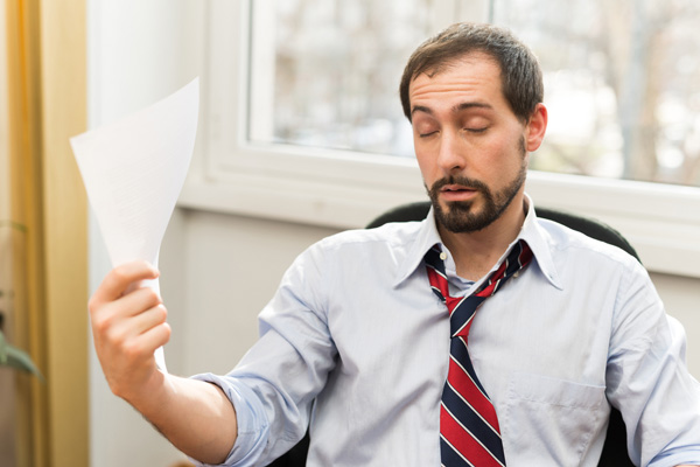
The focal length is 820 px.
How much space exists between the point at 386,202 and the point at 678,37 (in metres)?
0.75

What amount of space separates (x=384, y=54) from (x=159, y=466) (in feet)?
4.41

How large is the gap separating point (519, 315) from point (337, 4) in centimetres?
125

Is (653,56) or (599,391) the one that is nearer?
(599,391)

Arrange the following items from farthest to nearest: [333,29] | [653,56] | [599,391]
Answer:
1. [333,29]
2. [653,56]
3. [599,391]

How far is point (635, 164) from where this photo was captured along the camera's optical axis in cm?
186

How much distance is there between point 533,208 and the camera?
1318 mm

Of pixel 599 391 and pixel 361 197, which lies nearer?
pixel 599 391

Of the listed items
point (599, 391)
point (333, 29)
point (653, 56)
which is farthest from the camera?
point (333, 29)

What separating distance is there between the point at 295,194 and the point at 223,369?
1.86 feet

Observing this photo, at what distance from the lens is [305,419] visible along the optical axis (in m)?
1.26

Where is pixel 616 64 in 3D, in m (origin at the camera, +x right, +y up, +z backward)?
(0.60, 0.38, -1.85)

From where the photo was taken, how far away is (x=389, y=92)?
2131mm

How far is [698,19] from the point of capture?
1.76 m

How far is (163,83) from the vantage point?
7.20 feet

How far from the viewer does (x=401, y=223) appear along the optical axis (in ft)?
4.54

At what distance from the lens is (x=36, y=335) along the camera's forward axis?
1.99 m

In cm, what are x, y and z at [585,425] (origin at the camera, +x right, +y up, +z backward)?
(34, -28, -119)

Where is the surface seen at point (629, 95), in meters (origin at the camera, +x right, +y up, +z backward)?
(0.63, 0.31, -1.85)

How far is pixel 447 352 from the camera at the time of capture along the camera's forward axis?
48.2 inches

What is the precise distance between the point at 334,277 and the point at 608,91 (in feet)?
3.07

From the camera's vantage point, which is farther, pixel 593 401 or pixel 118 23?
pixel 118 23

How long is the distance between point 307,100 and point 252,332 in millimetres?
655
